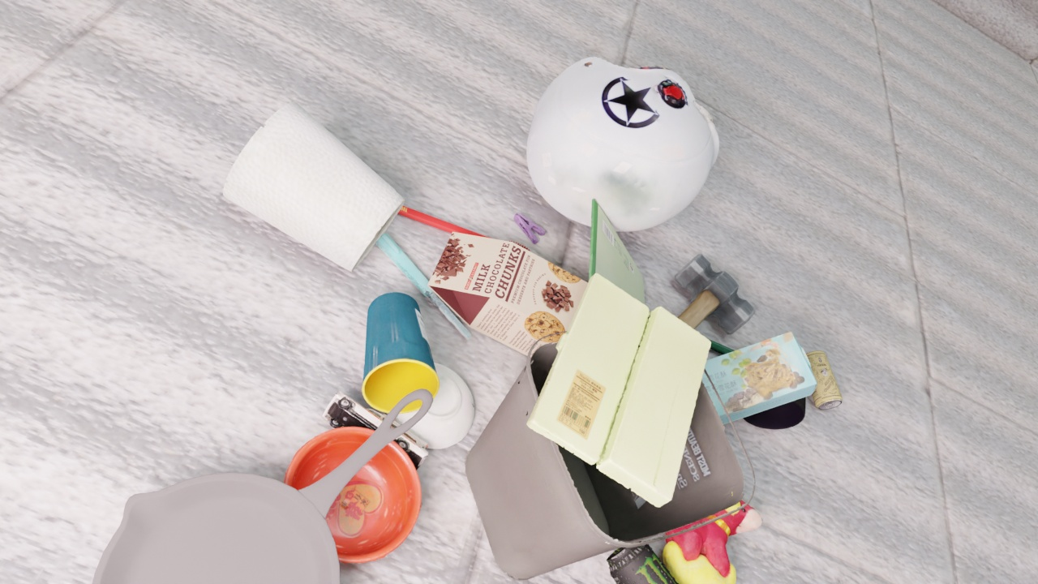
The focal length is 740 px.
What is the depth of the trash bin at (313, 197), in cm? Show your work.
Edges: (248, 141), (376, 240)
Actual span across the line of sight ≈ 18.4 cm
Span in the image = √((376 − 248)² + (240 − 141)²) = 162 px
Distance = focal length × actual span ÷ span in the image = 740 × 18.4 ÷ 162 = 84.0 cm
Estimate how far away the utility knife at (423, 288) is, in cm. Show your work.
Edges: (380, 236), (470, 334)
Actual span across the line of sight ≈ 16.1 cm
Span in the image = √((470 − 380)² + (334 − 236)²) = 133 px
Distance = focal length × actual span ÷ span in the image = 740 × 16.1 ÷ 133 = 89.6 cm
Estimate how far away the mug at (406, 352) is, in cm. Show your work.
Edges: (388, 292), (388, 411)
Actual span across the line of sight ≈ 12.8 cm
Span in the image = 411 − 292 = 119 px
Distance = focal length × actual span ÷ span in the image = 740 × 12.8 ÷ 119 = 79.6 cm
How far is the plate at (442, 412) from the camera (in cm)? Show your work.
Edges: (457, 373), (427, 448)
Actual span across the line of sight ≈ 8.9 cm
Span in the image = √((457 − 427)² + (448 − 373)²) = 81 px
Distance = focal length × actual span ÷ span in the image = 740 × 8.9 ÷ 81 = 81.3 cm
